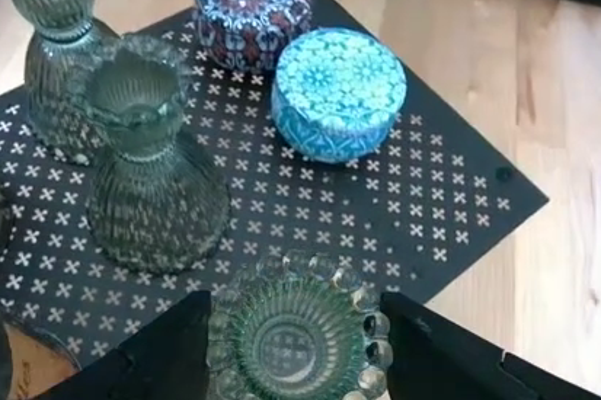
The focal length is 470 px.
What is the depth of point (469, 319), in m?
0.356
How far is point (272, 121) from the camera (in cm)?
25.5
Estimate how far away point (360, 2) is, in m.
0.492
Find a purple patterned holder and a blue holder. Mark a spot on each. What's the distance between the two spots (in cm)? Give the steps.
Purple patterned holder: pixel (249, 9), depth ≈ 23.1 cm
Blue holder: pixel (336, 92), depth ≈ 21.6 cm
Offset across the image ≈ 6.1 cm
Depth offset = 23.1 - 21.6 = 1.5 cm
Total distance = √(offset across the image² + depth offset²) = √(6.1² + 1.5²) = 6.3 cm
